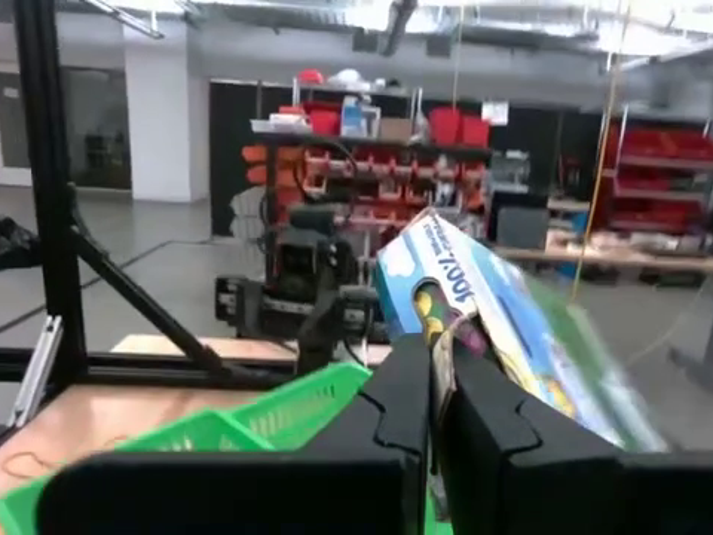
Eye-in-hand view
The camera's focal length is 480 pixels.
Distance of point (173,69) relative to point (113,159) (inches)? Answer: 43 in.
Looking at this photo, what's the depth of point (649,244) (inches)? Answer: 95 in.
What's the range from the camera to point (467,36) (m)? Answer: 4.46 m.
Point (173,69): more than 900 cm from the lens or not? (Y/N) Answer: N.
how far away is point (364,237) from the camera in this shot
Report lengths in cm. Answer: 231 cm.
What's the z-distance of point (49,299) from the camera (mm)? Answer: 710 mm.
